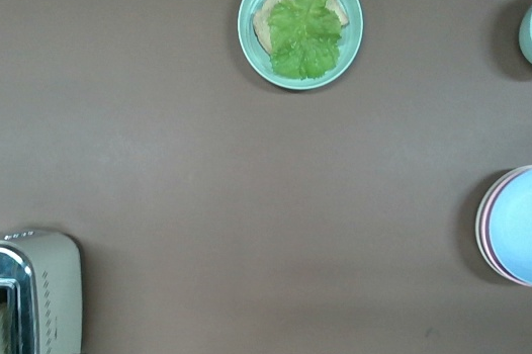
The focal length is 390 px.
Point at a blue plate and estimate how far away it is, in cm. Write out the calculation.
Position in the image: (526, 226)
Endpoints: (519, 175), (519, 278)
Span in the image = 278 - 175 = 103 px
True span ≈ 17.0 cm
Distance = focal length * true span / span in the image = 390 * 17.0 / 103 = 64.4 cm
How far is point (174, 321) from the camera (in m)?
0.676
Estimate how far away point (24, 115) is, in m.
0.641
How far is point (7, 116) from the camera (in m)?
0.640
